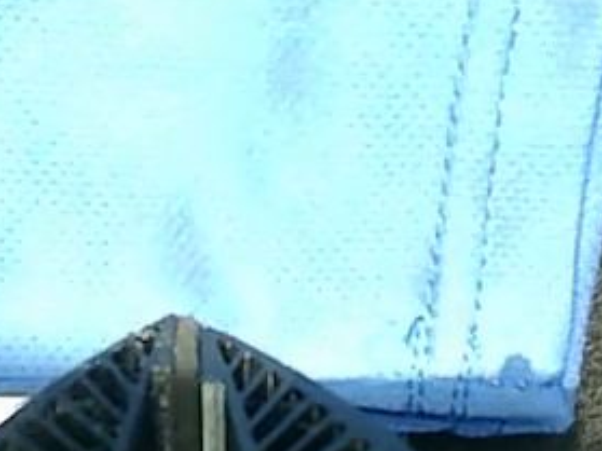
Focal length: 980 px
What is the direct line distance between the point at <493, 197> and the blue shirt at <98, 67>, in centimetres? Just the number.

6.0

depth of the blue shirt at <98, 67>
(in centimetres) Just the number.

13.8

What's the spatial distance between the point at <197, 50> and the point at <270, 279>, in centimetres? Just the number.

3.5

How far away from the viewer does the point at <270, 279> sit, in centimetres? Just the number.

14.4

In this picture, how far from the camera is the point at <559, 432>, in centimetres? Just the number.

15.2

